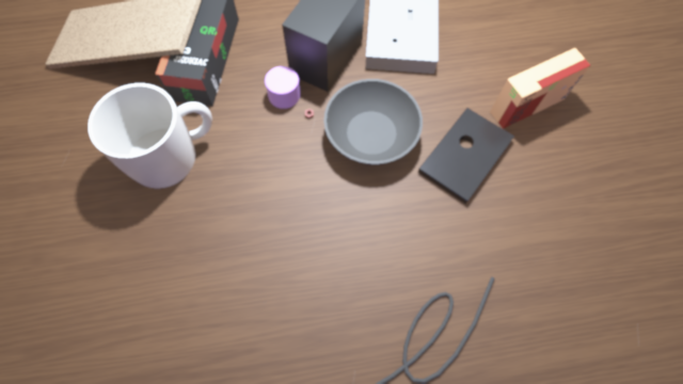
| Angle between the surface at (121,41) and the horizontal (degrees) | 18 deg |
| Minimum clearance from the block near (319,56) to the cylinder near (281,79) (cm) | 1.0cm |
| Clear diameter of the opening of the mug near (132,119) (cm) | 7.8cm |
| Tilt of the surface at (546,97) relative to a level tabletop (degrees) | 90 deg |
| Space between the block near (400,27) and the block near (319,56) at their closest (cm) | 0.6cm |
